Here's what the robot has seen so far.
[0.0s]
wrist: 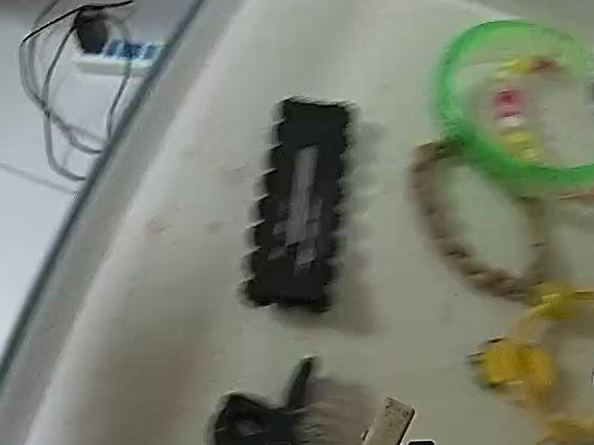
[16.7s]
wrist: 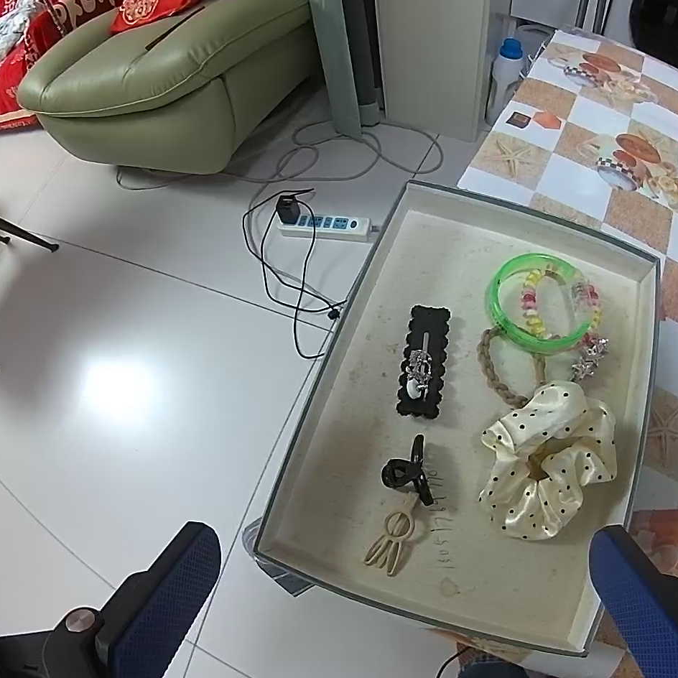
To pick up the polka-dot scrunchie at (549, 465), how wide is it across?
9.6 cm

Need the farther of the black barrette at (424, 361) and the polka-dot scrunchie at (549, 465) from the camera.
The black barrette

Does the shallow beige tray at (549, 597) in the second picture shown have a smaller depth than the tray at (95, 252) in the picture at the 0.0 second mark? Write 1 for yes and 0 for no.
0

